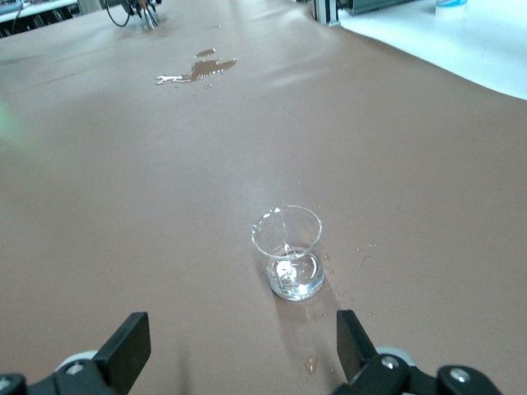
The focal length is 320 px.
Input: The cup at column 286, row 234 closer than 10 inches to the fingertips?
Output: Yep.
